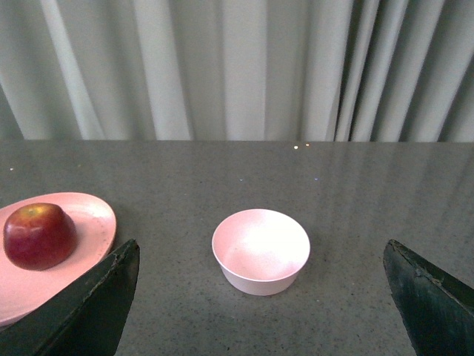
Moving the bowl located at <261, 246> over to the plate located at <25, 289> requires a horizontal shift in the frame to the left.
Toward the plate located at <25, 289>, the apple located at <40, 233> must move in the image in this vertical direction: down.
If the robot picked up the bowl located at <261, 246>, it would carry it to the apple located at <40, 233> by moving it to the left in the frame.
